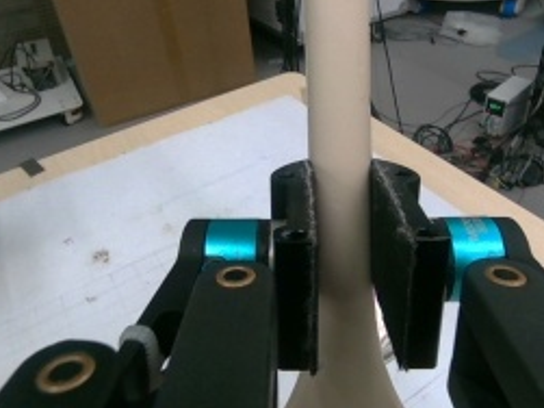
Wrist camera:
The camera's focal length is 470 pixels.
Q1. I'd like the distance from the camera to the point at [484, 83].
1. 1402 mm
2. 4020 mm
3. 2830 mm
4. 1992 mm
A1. 4.

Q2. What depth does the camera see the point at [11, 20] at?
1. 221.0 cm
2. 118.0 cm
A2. 1.

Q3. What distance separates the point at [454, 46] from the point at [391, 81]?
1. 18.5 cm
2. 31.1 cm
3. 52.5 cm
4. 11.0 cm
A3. 3.

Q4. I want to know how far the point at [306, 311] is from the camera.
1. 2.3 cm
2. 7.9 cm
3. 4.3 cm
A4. 2.

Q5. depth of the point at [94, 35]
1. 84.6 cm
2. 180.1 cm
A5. 2.

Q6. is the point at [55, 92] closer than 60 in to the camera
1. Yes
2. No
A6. 2.

